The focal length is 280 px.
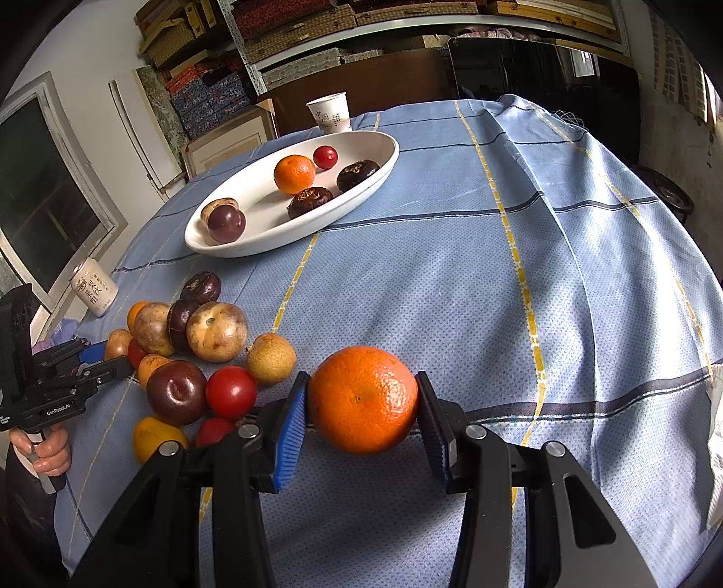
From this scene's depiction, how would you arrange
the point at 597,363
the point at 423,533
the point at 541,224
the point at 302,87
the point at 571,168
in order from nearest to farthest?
the point at 423,533 < the point at 597,363 < the point at 541,224 < the point at 571,168 < the point at 302,87

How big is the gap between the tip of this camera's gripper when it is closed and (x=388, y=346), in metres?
0.03

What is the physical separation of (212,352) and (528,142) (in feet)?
1.31

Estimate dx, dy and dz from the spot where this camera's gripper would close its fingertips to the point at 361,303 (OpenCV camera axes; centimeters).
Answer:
(-0.2, -3.9, 4.3)

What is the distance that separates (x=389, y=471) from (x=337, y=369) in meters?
0.05

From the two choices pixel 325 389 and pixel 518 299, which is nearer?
pixel 325 389

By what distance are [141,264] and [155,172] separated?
1.28 meters

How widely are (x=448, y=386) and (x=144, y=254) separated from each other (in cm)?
51.0

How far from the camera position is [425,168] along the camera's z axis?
0.877ft

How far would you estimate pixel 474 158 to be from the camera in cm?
26.2

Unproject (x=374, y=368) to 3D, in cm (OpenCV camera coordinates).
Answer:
(0.4, 2.2, 10.2)

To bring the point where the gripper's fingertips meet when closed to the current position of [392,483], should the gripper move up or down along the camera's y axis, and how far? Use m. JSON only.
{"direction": "down", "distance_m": 0.036}

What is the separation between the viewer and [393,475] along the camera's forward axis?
0.10m

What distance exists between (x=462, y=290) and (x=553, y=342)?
6.2 centimetres

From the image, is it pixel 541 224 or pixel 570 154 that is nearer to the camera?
pixel 541 224

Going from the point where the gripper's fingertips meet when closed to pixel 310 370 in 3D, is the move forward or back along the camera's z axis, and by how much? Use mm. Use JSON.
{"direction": "forward", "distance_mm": 22}

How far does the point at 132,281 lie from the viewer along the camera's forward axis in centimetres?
32.8

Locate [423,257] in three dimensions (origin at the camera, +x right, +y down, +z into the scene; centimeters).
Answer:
(4.0, -3.4, 18.1)

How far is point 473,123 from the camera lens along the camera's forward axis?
347 millimetres

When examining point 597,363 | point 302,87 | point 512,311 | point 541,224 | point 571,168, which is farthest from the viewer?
point 302,87

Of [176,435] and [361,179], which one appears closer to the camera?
[176,435]

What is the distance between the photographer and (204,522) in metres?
0.10

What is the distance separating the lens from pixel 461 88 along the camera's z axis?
0.81 metres

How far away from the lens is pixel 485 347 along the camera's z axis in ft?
0.42

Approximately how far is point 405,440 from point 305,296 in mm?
116

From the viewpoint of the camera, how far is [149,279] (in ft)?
0.99

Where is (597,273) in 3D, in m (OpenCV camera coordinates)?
(0.148, -0.022, 0.129)
